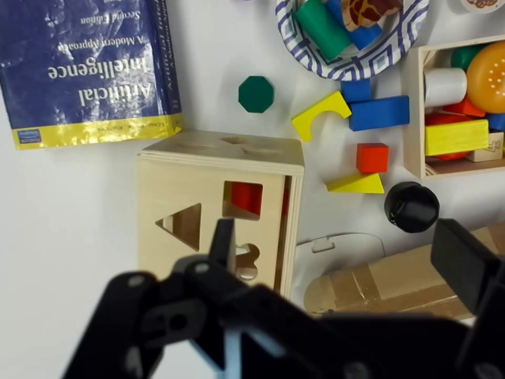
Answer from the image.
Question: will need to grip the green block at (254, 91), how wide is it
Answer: For the green block at (254, 91), the width is 0.038 m.

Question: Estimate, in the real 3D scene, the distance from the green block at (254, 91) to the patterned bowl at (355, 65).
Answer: In the real scene, the green block at (254, 91) and the patterned bowl at (355, 65) are separated by 0.109 m, point to point.

